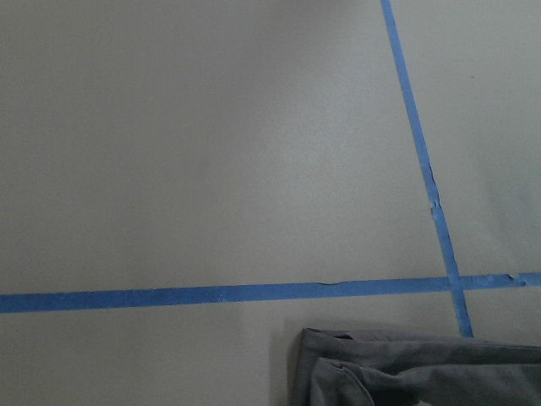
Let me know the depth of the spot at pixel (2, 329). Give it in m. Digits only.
0.211

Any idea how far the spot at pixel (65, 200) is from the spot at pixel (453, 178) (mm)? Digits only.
283

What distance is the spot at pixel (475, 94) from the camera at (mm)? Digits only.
357

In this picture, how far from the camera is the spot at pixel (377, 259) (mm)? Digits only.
274

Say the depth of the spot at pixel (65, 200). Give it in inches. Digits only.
9.6

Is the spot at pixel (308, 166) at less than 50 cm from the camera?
yes

